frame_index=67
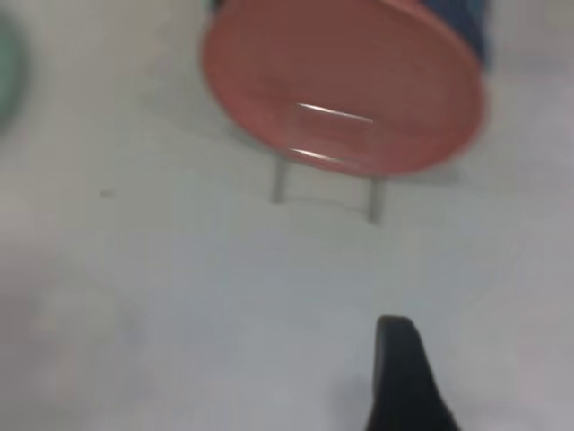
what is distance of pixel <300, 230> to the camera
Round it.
About 47cm.

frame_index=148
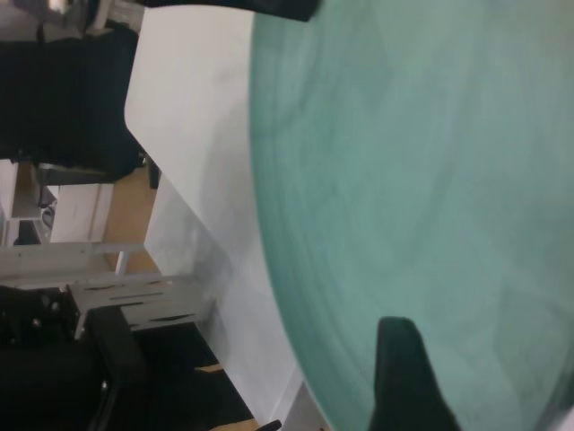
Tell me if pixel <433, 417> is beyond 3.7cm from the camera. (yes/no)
Yes.

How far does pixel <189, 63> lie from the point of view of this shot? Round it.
About 62cm.

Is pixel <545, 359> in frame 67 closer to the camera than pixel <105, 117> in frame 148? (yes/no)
Yes.

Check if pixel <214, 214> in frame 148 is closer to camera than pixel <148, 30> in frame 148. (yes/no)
Yes.

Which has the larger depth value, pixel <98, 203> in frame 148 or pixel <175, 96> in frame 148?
Pixel <98, 203> in frame 148.

